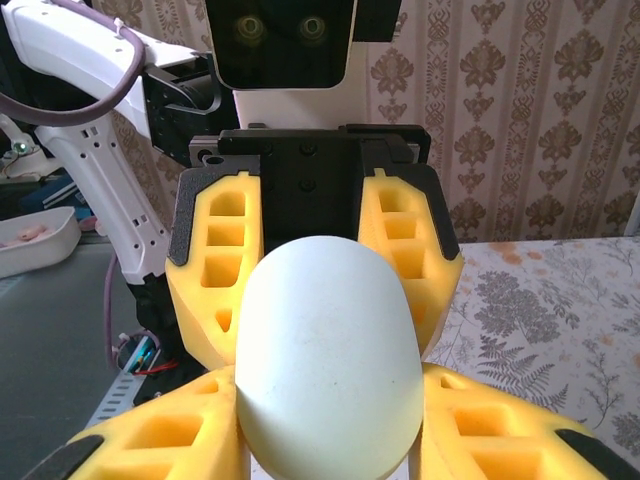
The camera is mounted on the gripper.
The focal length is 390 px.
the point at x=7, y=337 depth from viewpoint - 62 centimeters
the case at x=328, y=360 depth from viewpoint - 8 centimeters
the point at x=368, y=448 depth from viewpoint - 7 centimeters
